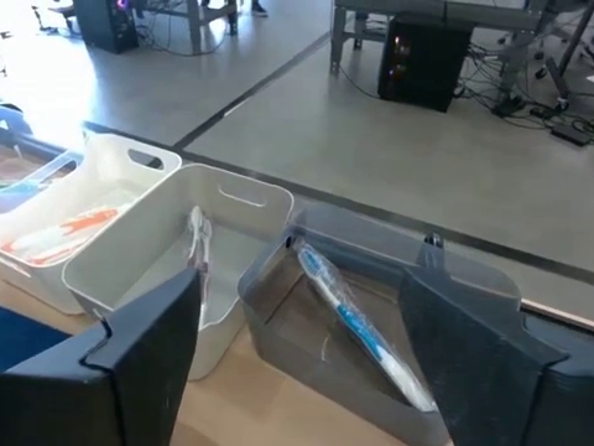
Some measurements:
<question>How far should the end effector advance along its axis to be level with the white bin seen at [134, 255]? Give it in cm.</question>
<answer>About 27.2 cm.</answer>
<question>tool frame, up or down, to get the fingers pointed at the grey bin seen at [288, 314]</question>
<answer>For pointing at the grey bin seen at [288, 314], the required vertical shift in gripper coordinates is down.</answer>
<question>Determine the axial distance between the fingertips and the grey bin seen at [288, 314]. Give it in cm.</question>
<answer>Close to 23.6 cm.</answer>
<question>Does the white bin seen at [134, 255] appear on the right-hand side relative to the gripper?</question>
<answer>no</answer>
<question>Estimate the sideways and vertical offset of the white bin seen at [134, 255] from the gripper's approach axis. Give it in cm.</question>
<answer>Move 15.0 cm to the left and 12.2 cm down.</answer>
